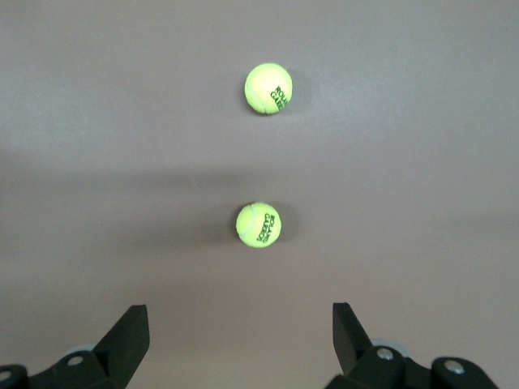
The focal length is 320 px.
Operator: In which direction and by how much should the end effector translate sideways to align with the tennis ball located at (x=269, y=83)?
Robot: Something like 2.4 cm right.
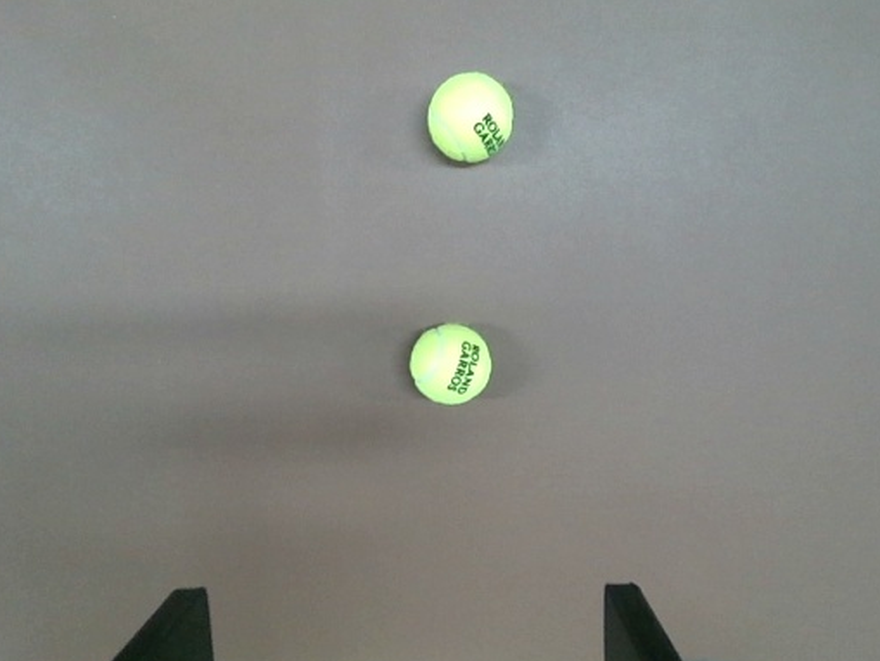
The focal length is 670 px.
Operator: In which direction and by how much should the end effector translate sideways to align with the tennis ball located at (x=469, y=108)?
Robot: Something like 2.7 cm right.
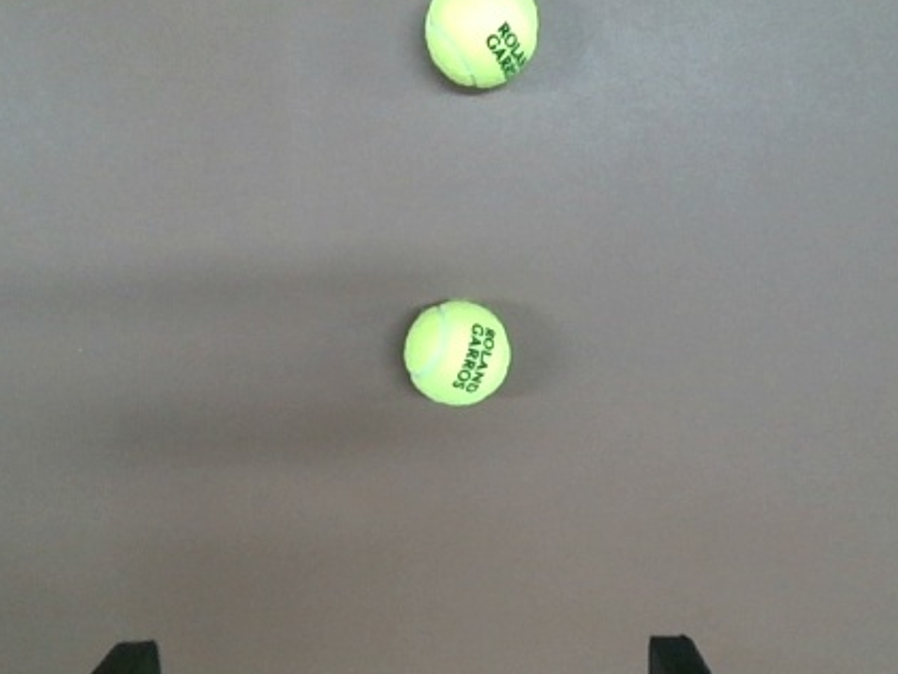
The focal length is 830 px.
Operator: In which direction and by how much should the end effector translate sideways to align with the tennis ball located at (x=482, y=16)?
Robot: Something like 2.6 cm right.
